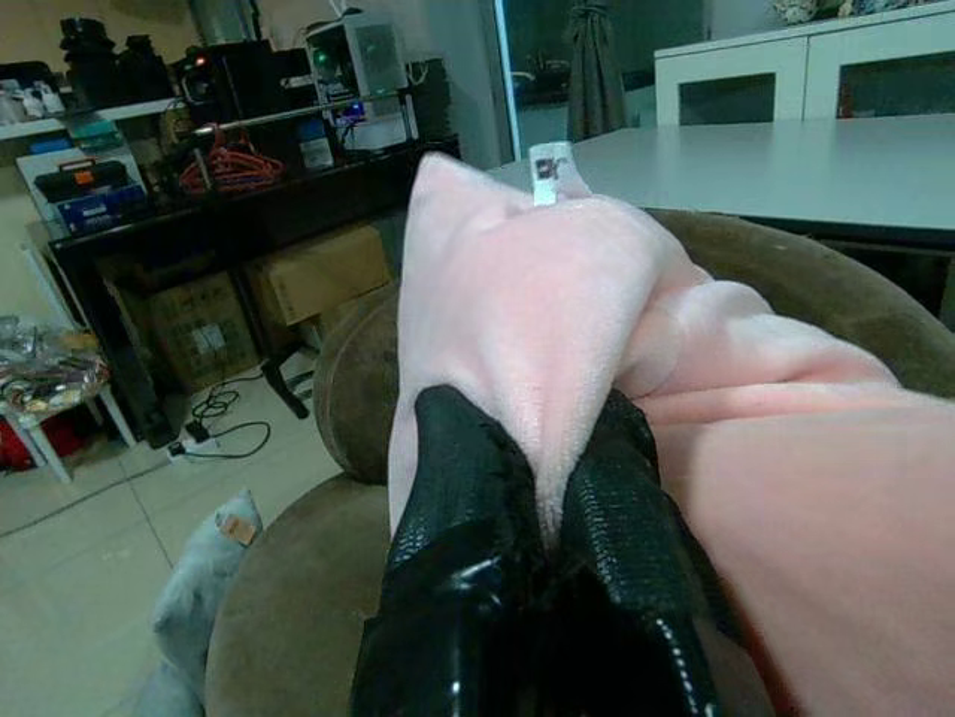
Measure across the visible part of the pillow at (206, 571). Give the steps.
Real size ≈ 25.8 cm
Edge pixels: (174, 665), (232, 497)
Size in pixels = √((232 - 174)² + (665 - 497)²) = 178 px
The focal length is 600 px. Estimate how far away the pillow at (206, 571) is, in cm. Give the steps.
Distance = focal length × real size / size in pixels = 600 × 25.8 / 178 = 87.0 cm
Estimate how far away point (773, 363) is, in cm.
11.0
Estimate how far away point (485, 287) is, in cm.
9.4
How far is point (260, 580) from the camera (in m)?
0.777
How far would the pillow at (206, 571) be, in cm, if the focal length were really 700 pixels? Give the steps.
Distance = focal length × real size / size in pixels = 700 × 25.8 / 178 = 101.5 cm
